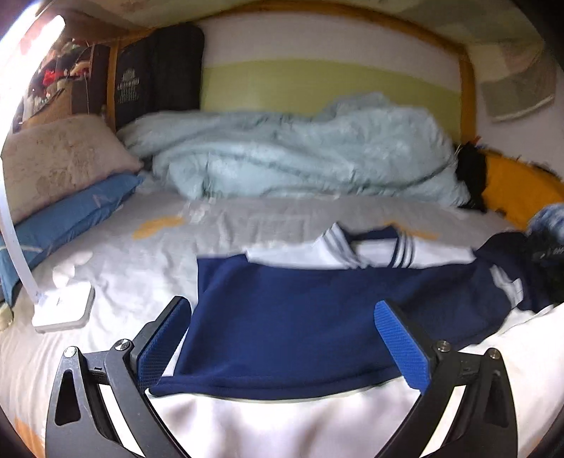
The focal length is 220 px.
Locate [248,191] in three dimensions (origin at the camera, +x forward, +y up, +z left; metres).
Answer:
(0.621, 0.110, 0.097)

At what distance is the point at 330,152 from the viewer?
637mm

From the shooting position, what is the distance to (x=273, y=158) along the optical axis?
59.7 cm

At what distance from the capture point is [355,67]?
2.607 ft

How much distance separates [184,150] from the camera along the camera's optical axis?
619 mm

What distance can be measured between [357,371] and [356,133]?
700 millimetres

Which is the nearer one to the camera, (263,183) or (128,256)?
(128,256)

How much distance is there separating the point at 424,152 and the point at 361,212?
33.6 cm

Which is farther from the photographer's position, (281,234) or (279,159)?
(279,159)

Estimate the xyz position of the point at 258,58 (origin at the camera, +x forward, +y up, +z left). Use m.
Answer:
(0.786, 0.797, 0.105)

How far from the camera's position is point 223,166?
0.60 metres

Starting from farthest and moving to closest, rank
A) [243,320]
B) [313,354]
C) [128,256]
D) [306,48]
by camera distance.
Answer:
[306,48]
[128,256]
[243,320]
[313,354]

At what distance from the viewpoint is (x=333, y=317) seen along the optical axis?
0.23 m

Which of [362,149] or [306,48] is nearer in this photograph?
[362,149]

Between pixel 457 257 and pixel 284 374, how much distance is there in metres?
0.39

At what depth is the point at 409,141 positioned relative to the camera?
0.58 m

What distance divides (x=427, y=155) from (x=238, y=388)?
770 millimetres

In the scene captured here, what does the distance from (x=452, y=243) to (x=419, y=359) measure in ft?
1.53

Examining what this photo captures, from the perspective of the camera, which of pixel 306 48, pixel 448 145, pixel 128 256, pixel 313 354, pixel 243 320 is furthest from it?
pixel 306 48

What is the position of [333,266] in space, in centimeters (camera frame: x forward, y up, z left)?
(33.5, -5.9, -8.2)

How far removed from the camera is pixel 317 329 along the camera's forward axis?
0.717 ft

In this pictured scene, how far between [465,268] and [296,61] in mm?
1024

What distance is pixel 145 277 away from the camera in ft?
0.96
